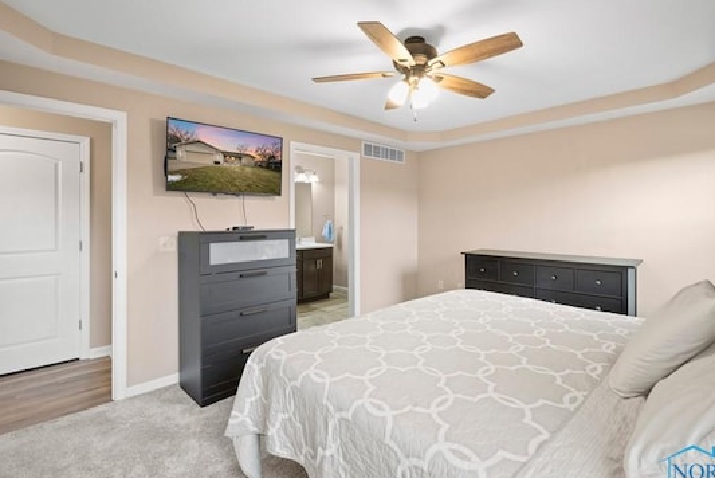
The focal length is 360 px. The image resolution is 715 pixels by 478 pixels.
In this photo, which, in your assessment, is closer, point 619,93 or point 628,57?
point 628,57

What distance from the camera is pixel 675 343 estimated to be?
1.15 m

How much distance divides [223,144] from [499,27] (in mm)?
2332

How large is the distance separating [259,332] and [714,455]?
2.79m

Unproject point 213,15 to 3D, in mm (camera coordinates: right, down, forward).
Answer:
(-786, -1235, 1996)

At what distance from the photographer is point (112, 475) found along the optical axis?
2019 millimetres

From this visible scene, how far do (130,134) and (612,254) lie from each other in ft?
14.2

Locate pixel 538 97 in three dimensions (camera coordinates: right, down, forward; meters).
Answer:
(1.65, -1.29, 3.15)

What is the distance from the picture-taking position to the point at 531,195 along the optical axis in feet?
12.9

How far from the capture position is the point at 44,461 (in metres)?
2.16

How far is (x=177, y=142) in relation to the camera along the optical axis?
294 cm

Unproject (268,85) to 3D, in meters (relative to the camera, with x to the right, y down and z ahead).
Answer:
(-0.74, -1.30, 3.04)

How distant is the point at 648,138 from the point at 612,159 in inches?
12.7

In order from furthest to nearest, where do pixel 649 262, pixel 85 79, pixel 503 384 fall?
pixel 649 262 → pixel 85 79 → pixel 503 384

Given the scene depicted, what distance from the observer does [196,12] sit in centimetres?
198

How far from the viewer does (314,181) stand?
6.36 m

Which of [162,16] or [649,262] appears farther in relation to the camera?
[649,262]

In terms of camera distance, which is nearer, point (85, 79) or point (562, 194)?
point (85, 79)

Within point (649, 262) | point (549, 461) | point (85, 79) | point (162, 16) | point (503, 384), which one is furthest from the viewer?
point (649, 262)

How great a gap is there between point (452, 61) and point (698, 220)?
8.84ft

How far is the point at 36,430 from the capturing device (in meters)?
2.46

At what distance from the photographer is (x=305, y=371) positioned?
5.26 ft

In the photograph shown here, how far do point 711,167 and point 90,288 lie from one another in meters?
5.71
